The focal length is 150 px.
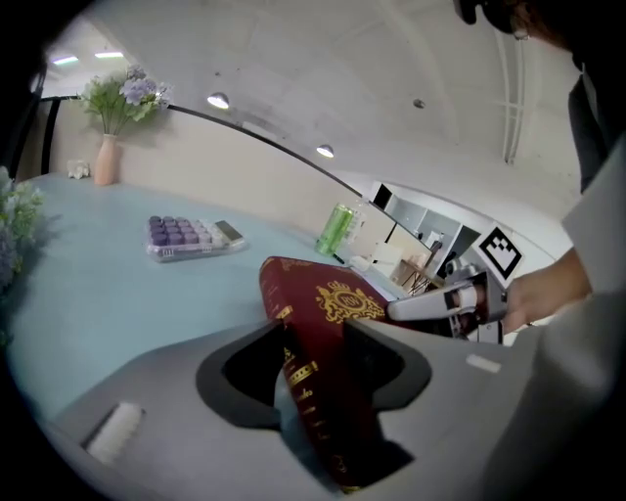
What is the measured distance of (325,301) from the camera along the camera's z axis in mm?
137

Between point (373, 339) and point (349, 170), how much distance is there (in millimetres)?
5150

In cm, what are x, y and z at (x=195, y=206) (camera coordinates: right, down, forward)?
(-30.8, -10.3, 31.0)

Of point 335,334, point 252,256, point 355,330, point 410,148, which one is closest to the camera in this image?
point 355,330

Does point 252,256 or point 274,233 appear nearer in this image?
point 252,256

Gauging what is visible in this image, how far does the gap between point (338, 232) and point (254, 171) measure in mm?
331

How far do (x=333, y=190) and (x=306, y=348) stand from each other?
61.9cm

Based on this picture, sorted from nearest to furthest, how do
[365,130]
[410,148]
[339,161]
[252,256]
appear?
[252,256], [410,148], [365,130], [339,161]

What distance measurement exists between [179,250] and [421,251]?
7.316 ft

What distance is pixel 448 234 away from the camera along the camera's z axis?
3.657 metres

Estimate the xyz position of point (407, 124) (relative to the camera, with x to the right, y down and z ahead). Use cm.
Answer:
(224.2, -296.2, 257.6)

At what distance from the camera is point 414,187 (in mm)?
2878

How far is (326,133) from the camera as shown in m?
4.276

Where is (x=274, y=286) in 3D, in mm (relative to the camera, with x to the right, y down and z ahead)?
(-38, 37, 133)

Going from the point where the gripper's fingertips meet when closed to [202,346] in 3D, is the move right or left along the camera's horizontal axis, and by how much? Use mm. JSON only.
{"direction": "left", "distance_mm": 63}

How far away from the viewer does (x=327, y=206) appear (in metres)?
0.638

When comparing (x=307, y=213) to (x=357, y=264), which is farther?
(x=307, y=213)

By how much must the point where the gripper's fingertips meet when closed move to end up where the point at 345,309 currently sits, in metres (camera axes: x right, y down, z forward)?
(0.023, 0.010, 0.029)

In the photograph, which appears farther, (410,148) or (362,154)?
(362,154)

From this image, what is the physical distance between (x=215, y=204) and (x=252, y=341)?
0.475 m

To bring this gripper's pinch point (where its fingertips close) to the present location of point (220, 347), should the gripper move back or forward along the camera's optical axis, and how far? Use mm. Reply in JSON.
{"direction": "back", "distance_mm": 55}

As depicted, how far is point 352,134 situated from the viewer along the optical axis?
12.640 ft

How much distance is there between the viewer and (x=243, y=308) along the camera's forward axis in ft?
0.461

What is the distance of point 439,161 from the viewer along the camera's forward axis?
236.1cm

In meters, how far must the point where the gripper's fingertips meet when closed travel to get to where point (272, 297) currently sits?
0.049

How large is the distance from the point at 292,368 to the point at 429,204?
5.801 m

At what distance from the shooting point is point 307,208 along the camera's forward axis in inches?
23.33
